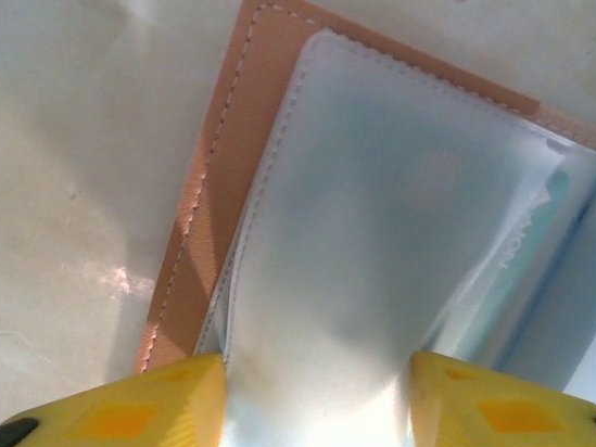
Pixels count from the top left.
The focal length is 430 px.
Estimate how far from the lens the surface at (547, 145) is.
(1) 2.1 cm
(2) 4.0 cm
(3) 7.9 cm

3

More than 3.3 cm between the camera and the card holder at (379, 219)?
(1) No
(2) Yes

2

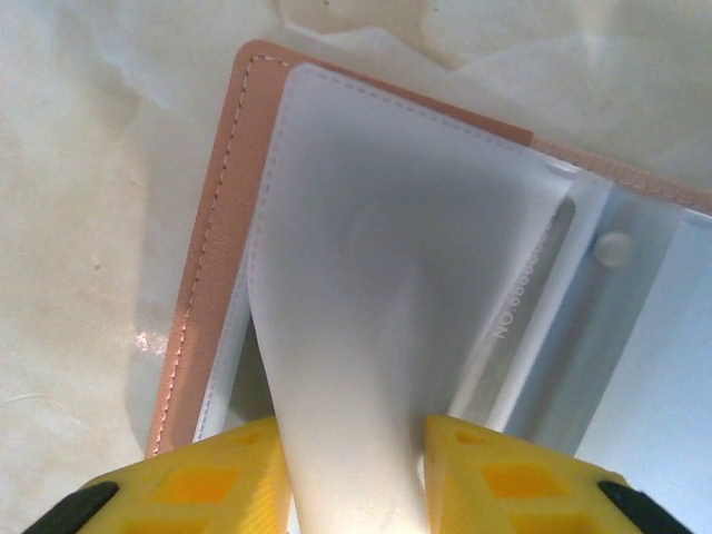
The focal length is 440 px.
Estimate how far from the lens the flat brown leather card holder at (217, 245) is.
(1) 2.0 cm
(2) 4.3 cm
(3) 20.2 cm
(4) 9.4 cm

4

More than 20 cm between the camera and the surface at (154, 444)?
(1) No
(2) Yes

1

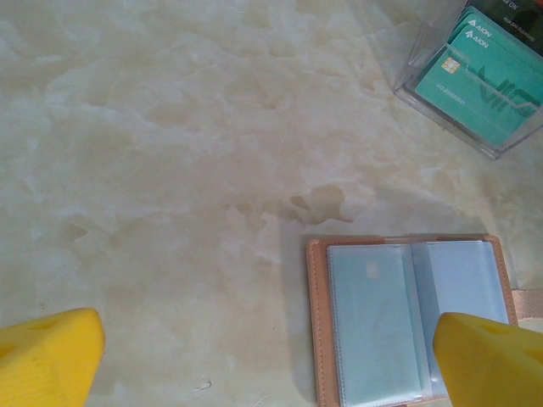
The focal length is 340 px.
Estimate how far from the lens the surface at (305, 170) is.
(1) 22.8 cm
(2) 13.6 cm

1

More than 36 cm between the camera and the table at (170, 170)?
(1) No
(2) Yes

1

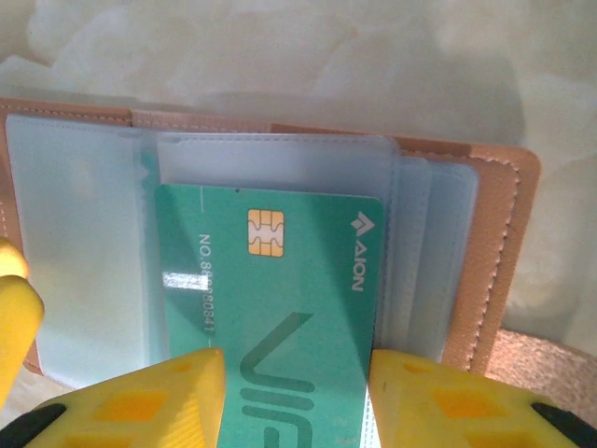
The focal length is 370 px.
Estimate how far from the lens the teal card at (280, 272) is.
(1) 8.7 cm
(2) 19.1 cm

1

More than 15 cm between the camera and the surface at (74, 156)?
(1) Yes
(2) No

2

